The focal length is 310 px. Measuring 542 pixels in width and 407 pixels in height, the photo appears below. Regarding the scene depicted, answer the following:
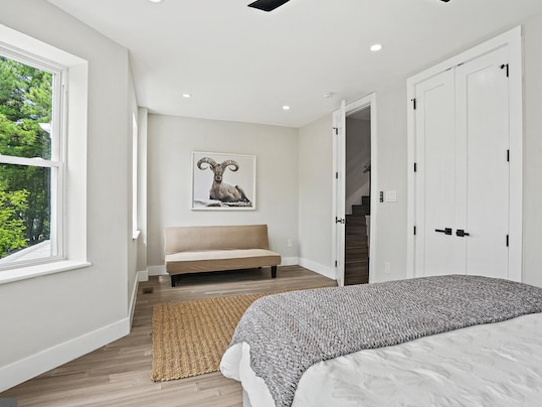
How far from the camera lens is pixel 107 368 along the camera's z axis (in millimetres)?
2075

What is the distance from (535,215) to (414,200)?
1.04 m

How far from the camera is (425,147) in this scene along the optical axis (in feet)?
9.93

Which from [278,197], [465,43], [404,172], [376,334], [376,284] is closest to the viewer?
[376,334]

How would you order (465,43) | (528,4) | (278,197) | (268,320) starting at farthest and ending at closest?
(278,197) → (465,43) → (528,4) → (268,320)

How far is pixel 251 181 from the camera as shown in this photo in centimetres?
524

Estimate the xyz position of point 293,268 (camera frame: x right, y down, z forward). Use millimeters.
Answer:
(382, 1117, 5274)

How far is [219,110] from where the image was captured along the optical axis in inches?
179

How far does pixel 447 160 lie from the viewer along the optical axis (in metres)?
2.80

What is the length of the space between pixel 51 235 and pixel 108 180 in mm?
565

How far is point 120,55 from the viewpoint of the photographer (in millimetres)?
2638

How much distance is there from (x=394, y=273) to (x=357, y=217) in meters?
2.22

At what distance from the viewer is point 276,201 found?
214 inches

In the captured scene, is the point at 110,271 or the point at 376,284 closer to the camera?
the point at 376,284

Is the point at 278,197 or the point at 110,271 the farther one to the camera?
the point at 278,197

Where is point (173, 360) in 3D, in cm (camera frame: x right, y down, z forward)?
(-69, 110, 215)

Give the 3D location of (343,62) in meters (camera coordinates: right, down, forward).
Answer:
(0.70, -1.35, 2.98)

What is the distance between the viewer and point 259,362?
1.14 metres

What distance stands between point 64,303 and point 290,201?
3892 mm

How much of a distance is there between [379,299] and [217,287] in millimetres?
2994

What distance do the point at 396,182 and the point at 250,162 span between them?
257 cm

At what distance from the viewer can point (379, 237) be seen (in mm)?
3581
